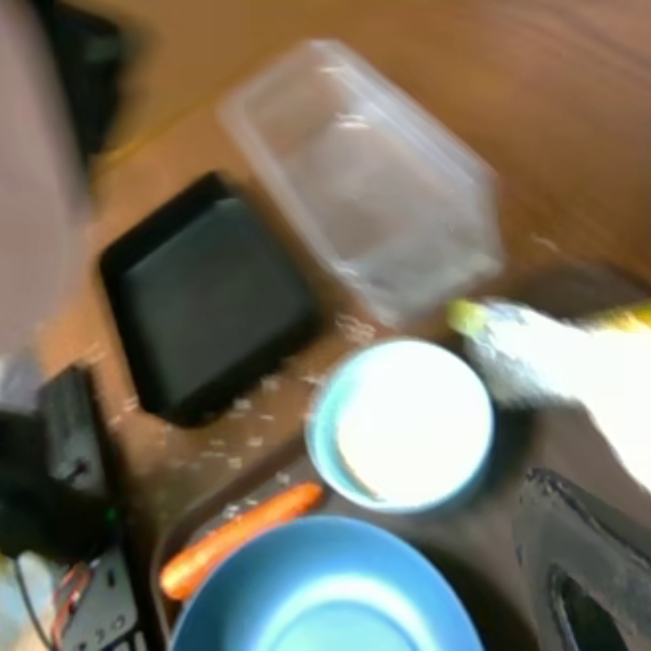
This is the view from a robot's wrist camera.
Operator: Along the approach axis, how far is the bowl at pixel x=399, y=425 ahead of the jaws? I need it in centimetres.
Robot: 30.8
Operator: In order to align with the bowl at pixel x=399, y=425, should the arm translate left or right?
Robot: right
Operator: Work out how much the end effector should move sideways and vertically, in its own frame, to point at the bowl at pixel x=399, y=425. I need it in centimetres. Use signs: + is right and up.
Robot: [11.4, -20.8]
